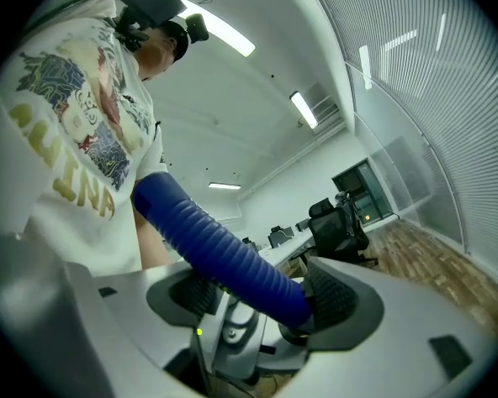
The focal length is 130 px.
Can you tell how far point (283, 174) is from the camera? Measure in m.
4.32 m
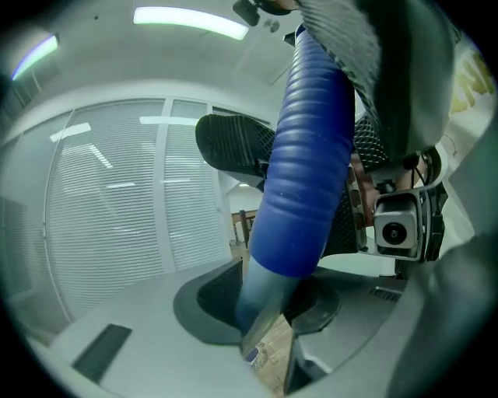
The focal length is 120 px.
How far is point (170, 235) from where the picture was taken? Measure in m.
0.74 m
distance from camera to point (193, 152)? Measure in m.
0.96 m
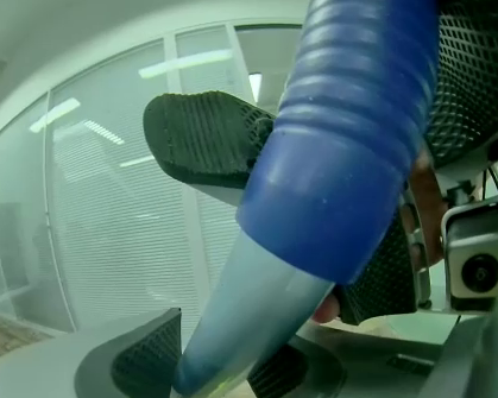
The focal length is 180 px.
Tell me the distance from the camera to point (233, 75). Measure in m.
1.10 m
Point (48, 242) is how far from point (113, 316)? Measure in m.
0.86 m
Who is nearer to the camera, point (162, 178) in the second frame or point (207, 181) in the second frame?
Point (162, 178) in the second frame
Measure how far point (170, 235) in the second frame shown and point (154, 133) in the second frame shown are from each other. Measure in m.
0.90 m
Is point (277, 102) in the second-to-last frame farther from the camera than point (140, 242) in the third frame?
Yes
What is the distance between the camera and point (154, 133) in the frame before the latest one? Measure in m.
0.79 m
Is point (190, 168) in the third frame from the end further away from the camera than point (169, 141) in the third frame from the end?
Yes
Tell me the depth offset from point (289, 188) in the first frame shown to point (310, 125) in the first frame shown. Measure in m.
-1.76 m
